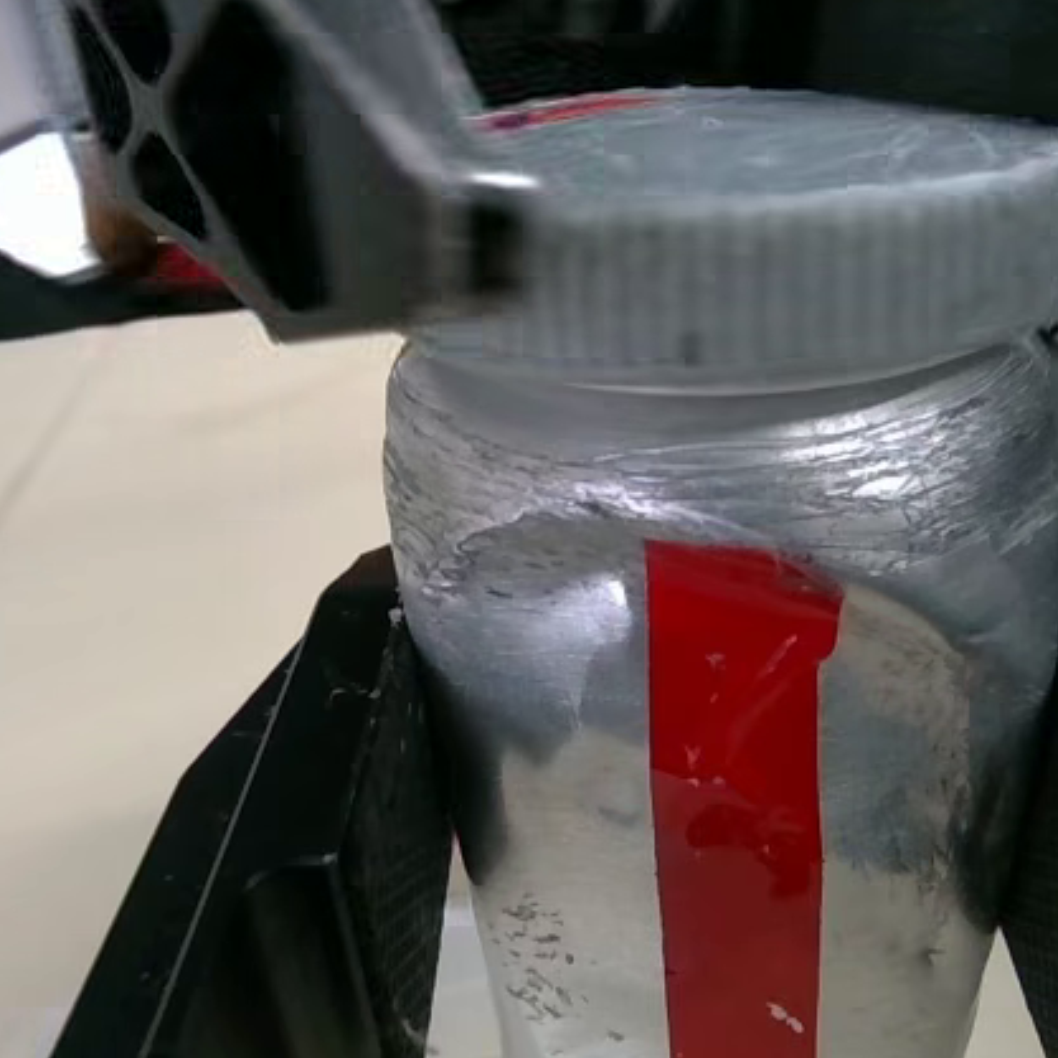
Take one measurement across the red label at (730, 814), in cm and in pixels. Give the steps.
Physical size ≈ 1.1 cm
Edge pixels: (653, 814), (820, 814)
Size in pixels = 820 − 653 = 167 px
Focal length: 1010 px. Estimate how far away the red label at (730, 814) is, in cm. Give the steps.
Distance from the camera = focal length × physical size / size in pixels = 1010 × 1.1 / 167 = 6.7 cm
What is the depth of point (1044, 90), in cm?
6.7
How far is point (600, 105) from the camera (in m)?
0.07
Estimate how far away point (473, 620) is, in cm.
6.6
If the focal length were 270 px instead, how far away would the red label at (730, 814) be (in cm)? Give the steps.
Distance from the camera = focal length × physical size / size in pixels = 270 × 1.1 / 167 = 1.8 cm
